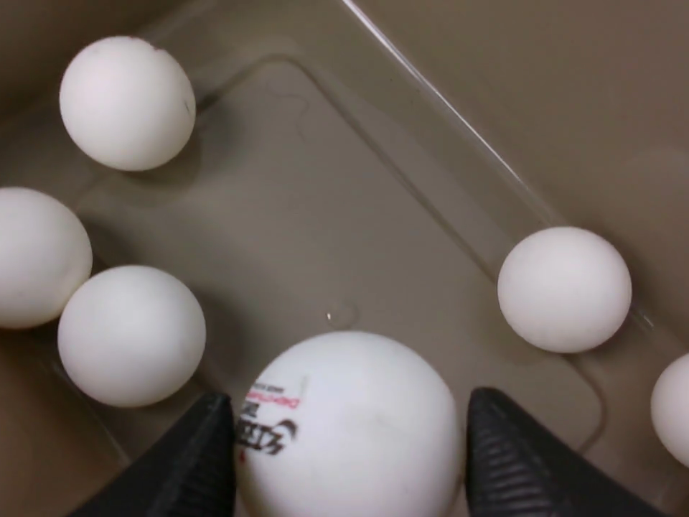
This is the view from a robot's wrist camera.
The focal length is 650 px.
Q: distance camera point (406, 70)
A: approximately 24.5 centimeters
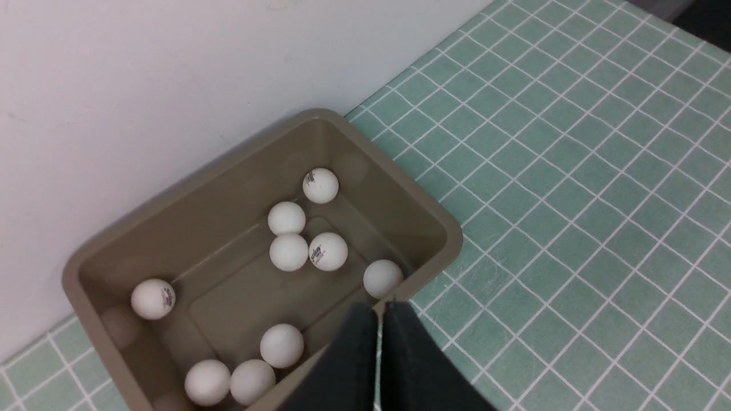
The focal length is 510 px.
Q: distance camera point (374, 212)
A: approximately 56.0 centimeters
